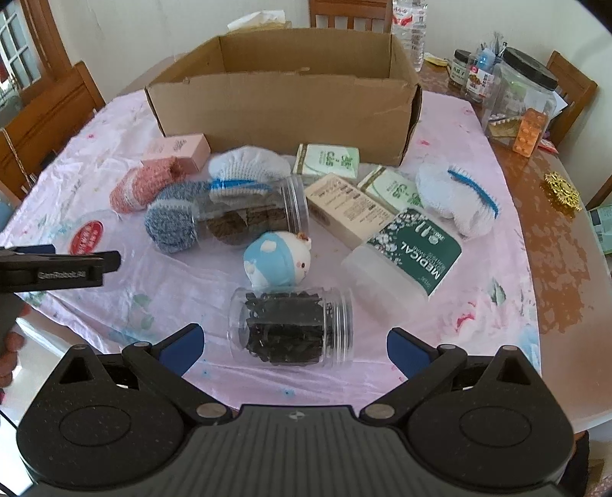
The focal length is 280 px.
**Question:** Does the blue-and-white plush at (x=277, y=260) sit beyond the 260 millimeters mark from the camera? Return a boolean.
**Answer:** False

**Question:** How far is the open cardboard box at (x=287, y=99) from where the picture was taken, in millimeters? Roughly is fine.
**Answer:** 244 millimeters.

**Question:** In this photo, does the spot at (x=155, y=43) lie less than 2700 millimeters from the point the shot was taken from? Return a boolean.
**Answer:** True

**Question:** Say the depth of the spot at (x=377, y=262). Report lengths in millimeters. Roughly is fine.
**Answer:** 186 millimeters.

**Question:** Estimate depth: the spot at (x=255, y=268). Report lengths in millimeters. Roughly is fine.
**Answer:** 194 millimeters.

